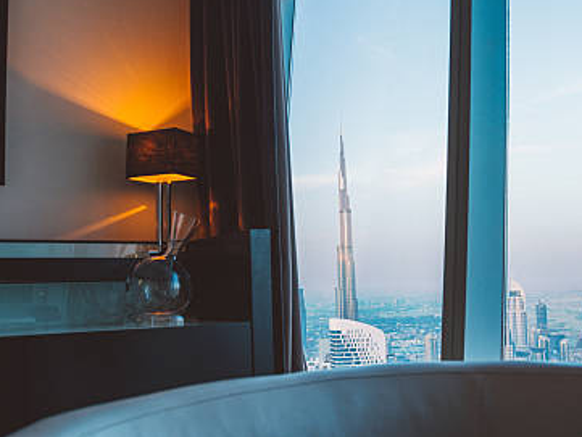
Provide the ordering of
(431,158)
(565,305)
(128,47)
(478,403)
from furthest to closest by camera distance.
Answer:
(128,47)
(431,158)
(565,305)
(478,403)

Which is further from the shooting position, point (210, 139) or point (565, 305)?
point (210, 139)

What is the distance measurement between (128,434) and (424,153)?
191 centimetres

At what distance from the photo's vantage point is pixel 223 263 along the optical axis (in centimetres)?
240

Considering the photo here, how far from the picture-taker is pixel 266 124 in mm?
2803

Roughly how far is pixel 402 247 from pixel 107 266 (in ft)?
4.24

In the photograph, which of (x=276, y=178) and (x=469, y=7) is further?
(x=276, y=178)

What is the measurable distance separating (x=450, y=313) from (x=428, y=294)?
18 cm

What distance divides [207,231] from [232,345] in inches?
42.2

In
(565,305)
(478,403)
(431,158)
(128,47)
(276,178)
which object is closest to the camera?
(478,403)

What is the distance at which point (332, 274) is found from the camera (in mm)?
2792

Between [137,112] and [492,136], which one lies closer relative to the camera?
[492,136]

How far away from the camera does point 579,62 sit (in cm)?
183

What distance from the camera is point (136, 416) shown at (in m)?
0.57

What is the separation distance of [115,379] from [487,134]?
4.31ft

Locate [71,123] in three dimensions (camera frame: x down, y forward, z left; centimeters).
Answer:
(-44, 327, 100)

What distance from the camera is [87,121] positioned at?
10.9 ft

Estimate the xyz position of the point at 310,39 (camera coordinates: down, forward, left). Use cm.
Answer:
(-79, 306, -9)

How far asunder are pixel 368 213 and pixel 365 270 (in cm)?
22

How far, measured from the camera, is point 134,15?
11.3 feet

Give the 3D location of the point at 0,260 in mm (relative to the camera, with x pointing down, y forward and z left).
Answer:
(163, 2753, 1113)

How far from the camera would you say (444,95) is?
7.38 ft

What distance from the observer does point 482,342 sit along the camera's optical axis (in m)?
2.04
